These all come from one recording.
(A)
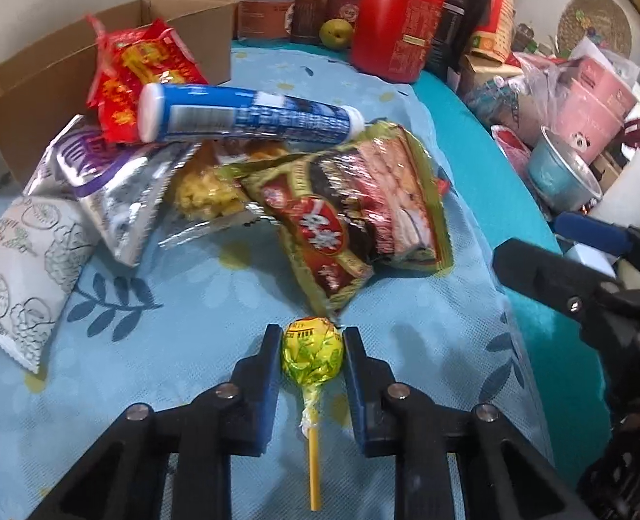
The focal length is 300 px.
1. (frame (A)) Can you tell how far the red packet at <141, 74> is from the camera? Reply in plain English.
121 mm, roughly.
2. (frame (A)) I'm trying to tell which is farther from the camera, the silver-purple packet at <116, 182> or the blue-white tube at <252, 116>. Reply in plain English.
The blue-white tube, it's more distant.
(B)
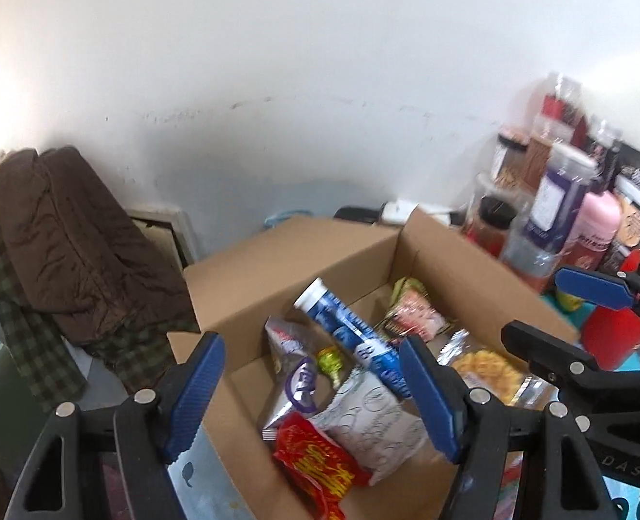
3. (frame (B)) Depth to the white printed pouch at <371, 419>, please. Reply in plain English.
215 mm, roughly.
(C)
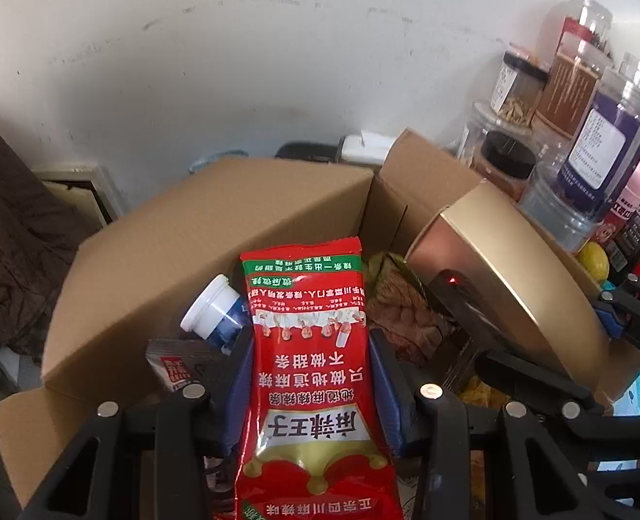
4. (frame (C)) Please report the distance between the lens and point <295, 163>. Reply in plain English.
It's roughly 238 mm from the lens.
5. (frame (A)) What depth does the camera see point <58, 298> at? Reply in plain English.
The depth is 97 mm.
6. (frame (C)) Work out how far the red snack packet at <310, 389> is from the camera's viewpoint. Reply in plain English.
Its depth is about 98 mm.
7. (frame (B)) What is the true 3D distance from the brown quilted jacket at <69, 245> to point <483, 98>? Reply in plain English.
About 805 mm.
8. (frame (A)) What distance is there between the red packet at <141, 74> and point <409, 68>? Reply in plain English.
About 307 mm apart.
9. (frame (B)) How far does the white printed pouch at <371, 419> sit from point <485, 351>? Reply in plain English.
About 137 mm apart.
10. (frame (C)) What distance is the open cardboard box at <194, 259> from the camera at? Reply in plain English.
Its depth is about 140 mm.
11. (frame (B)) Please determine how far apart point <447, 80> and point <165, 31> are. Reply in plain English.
Around 531 mm.
